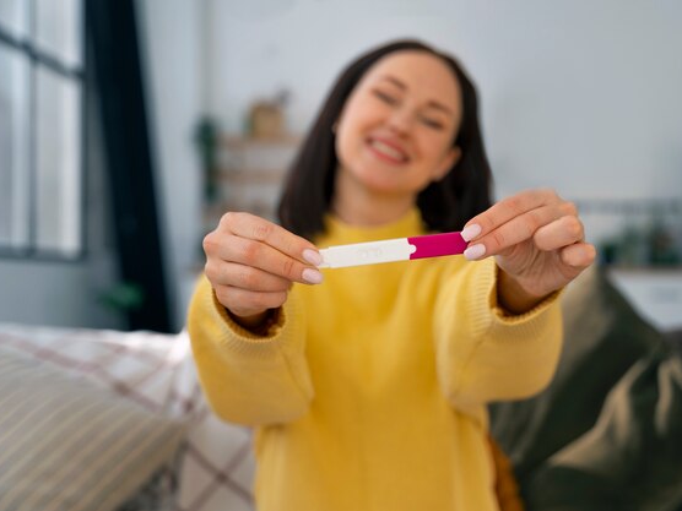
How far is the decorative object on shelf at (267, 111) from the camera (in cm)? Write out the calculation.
Endpoints: (281, 89), (281, 137)
Physical size ≈ 27.5 cm
Size in the image = 137 - 89 = 48 px
Focal length ≈ 720 px
Distance = focal length × physical size / size in the image = 720 × 27.5 / 48 = 412.5 cm
